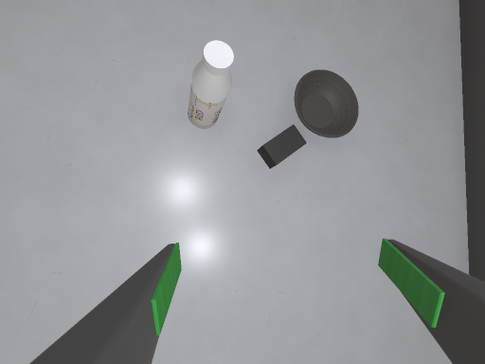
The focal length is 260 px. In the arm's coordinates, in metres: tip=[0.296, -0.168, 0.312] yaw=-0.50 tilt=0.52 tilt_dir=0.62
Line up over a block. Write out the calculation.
Block: at (281, 146)
Going straight down, the gripper lands at: (211, 234)
Gap right in the image ≈ 0.101 m
Gap up in the image ≈ 0.128 m
Image right, in the arm's axes = (cos(yaw), sin(yaw)) = (cos(-0.50), sin(-0.50)) = (0.878, -0.479)
Image up, in the arm's axes = (-sin(yaw), cos(yaw)) = (0.479, 0.878)
Move = gap right × image right + gap up × image up = 0.101 × (0.878, -0.479) + 0.128 × (0.479, 0.878) = (0.150, 0.064) m
New position = tip + move = (0.296, -0.168) + (0.150, 0.064) = (0.446, -0.104) m
Distance to move = √(0.150² + 0.064²) = 0.163 m
Already lined up (within 0.02 m)? 0.163 ≥ 0.02, so no
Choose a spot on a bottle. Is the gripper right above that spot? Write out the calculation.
Bottle: at (210, 84)
Going straight down, the gripper lands at: (211, 234)
Gap right in the image ≈ -0.017 m
Gap up in the image ≈ 0.163 m
Image right, in the arm's axes = (cos(yaw), sin(yaw)) = (cos(-0.50), sin(-0.50)) = (0.878, -0.479)
Image up, in the arm's axes = (-sin(yaw), cos(yaw)) = (0.479, 0.878)
Move = gap right × image right + gap up × image up = -0.017 × (0.878, -0.479) + 0.163 × (0.479, 0.878) = (0.063, 0.151) m
New position = tip + move = (0.296, -0.168) + (0.063, 0.151) = (0.359, -0.017) m
Distance to move = √(0.063² + 0.151²) = 0.164 m
Lined up (within 0.02 m)? 0.164 ≥ 0.02, so no
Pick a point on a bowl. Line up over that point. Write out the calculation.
Bowl: at (326, 103)
Going straight down, the gripper lands at: (211, 234)
Gap right in the image ≈ 0.199 m
Gap up in the image ≈ 0.217 m
Image right, in the arm's axes = (cos(yaw), sin(yaw)) = (cos(-0.50), sin(-0.50)) = (0.878, -0.479)
Image up, in the arm's axes = (-sin(yaw), cos(yaw)) = (0.479, 0.878)
Move = gap right × image right + gap up × image up = 0.199 × (0.878, -0.479) + 0.217 × (0.479, 0.878) = (0.279, 0.095) m
New position = tip + move = (0.296, -0.168) + (0.279, 0.095) = (0.575, -0.073) m
Distance to move = √(0.279² + 0.095²) = 0.295 m
Already lined up (within 0.02 m)? 0.295 ≥ 0.02, so no
